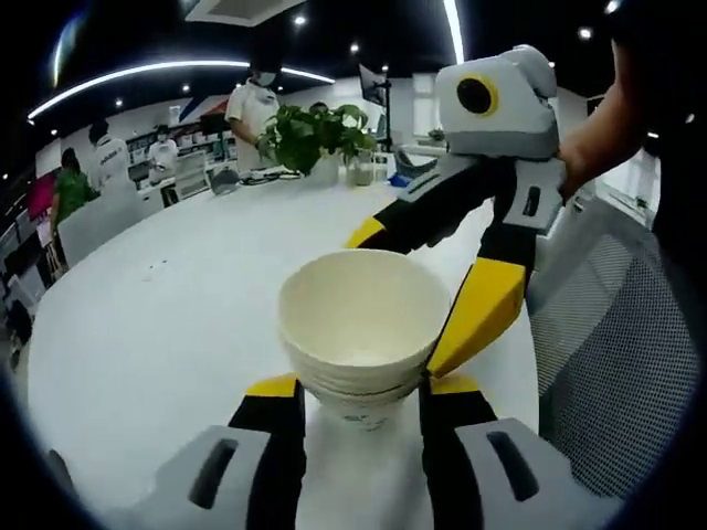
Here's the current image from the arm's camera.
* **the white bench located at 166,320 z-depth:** 0.22 m
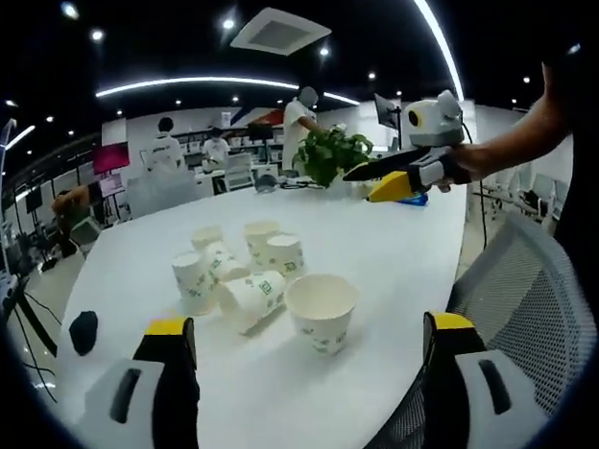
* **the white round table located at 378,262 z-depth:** 0.38 m
